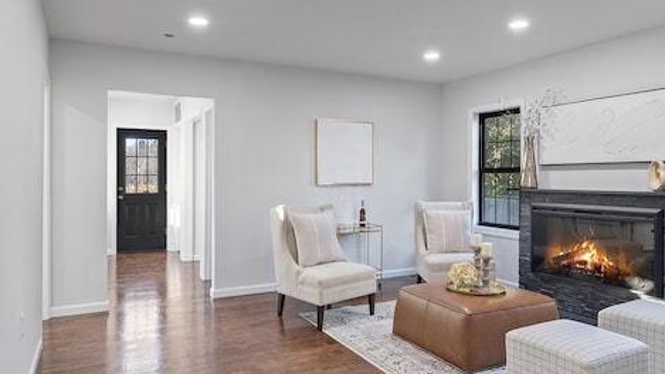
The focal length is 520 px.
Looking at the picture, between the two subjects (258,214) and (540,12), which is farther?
(258,214)

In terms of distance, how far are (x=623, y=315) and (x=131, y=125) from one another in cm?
756

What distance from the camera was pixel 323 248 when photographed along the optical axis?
15.5 feet

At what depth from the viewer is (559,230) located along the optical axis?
478cm

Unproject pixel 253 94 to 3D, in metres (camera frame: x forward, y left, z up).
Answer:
(5.57, 0.85, 1.00)

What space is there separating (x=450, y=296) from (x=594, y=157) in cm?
216

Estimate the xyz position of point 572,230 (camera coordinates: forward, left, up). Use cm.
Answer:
(466, -220, -40)

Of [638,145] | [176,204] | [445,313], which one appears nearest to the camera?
[445,313]

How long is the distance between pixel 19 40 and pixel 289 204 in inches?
138

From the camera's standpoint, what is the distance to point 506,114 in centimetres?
588

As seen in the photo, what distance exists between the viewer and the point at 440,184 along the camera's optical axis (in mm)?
6748

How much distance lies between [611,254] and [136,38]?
4564 millimetres

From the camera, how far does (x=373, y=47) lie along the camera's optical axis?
4.93 meters

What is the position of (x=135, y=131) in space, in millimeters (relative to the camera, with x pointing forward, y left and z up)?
(8581, 3232, 924)

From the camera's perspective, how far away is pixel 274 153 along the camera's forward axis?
5692 mm

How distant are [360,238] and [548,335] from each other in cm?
376

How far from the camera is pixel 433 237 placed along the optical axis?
5448 millimetres

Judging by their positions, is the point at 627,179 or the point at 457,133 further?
the point at 457,133

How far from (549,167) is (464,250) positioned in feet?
4.00

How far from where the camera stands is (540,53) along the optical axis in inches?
199

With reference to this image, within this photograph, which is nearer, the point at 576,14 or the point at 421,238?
the point at 576,14

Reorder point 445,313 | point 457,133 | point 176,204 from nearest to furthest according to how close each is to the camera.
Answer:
point 445,313, point 457,133, point 176,204

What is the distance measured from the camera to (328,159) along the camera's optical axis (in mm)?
5989
